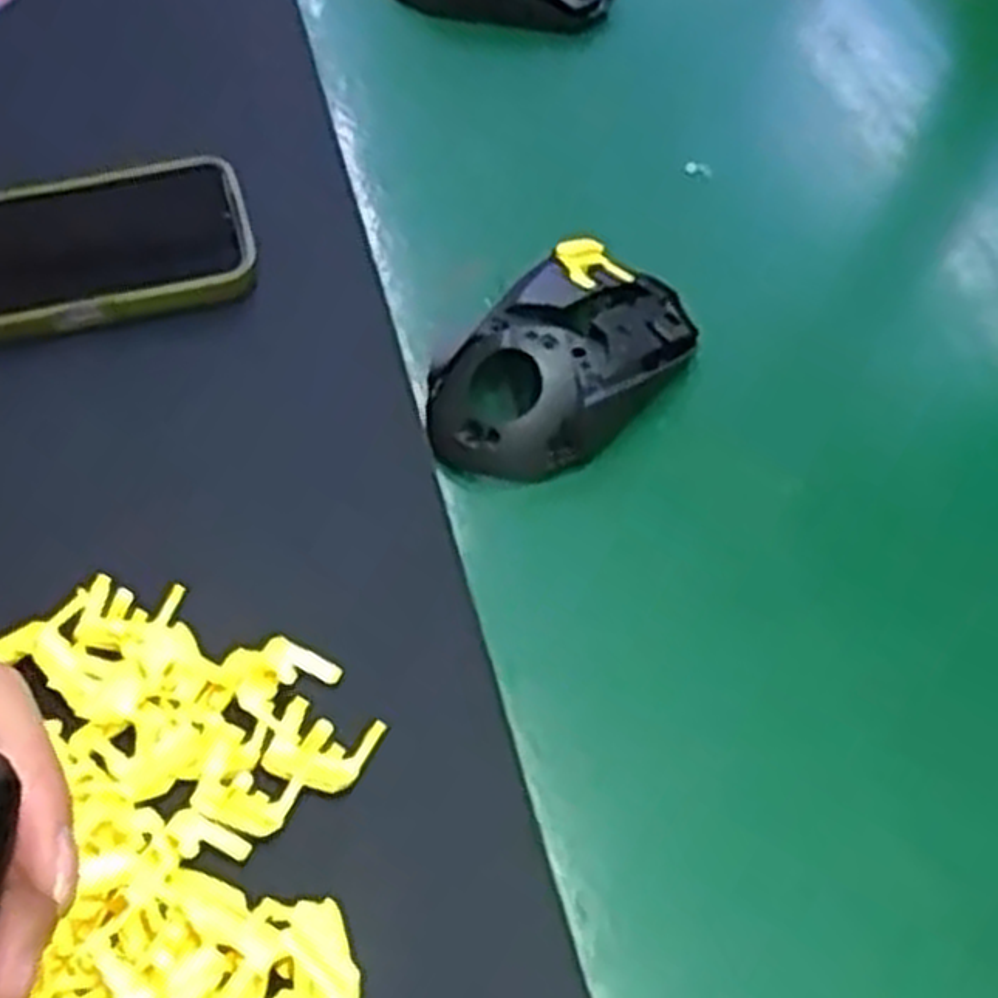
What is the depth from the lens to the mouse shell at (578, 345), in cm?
44.8
